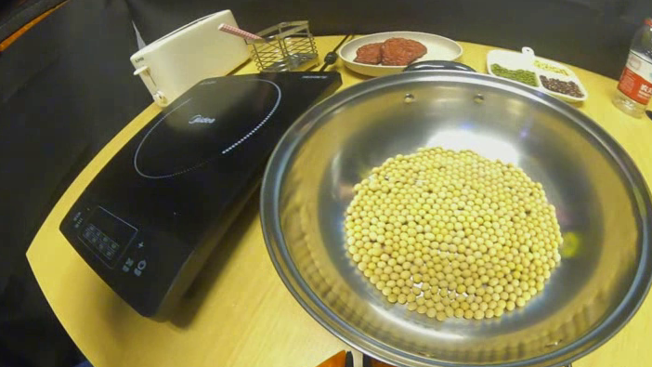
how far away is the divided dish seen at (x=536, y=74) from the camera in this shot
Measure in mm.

357mm

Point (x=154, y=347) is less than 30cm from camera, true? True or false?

True

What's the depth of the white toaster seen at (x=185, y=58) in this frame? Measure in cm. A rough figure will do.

46cm

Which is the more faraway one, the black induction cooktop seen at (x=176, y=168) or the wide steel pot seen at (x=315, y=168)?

The black induction cooktop

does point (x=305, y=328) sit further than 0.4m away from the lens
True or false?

False

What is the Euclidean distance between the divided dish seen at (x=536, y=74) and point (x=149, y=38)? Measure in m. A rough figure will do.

0.98m

